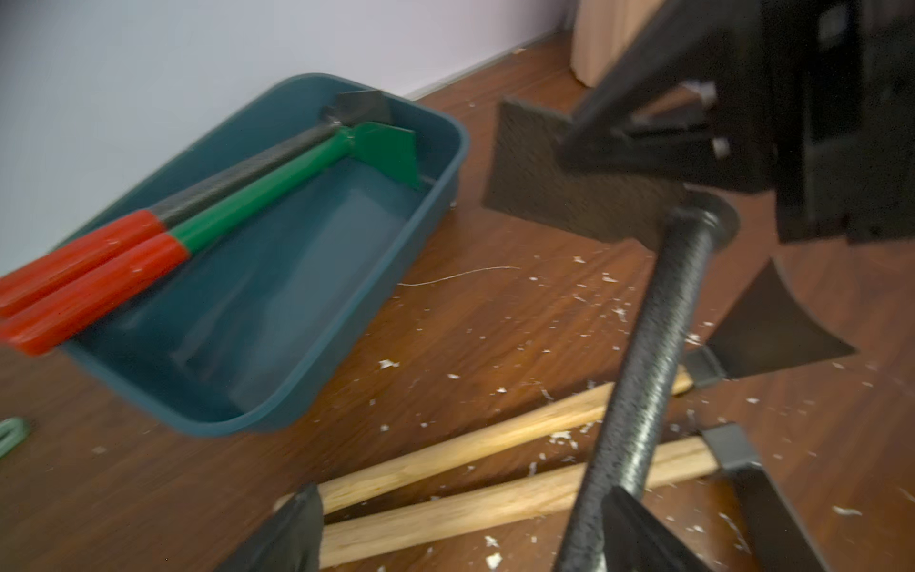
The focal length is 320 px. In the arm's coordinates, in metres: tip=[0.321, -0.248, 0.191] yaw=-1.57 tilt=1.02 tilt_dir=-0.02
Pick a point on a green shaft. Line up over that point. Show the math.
Green shaft: at (258, 194)
Going straight down, the gripper lands at: (452, 511)
Offset right in the image ≈ -0.190 m
Offset up in the image ≈ 0.249 m
Image right, in the arm's axes = (cos(yaw), sin(yaw)) = (cos(-1.57), sin(-1.57)) = (0.001, -1.000)
Image up, in the arm's axes = (-sin(yaw), cos(yaw)) = (1.000, 0.001)
Move = offset right × image right + offset up × image up = -0.190 × (0.001, -1.000) + 0.249 × (1.000, 0.001) = (0.249, 0.190) m
Target = tip + move = (0.321, -0.248) + (0.249, 0.190) = (0.570, -0.058) m
Length of the move = √(0.249² + 0.190²) = 0.313 m
Already lined up (within 0.02 m)? 0.313 ≥ 0.02, so no
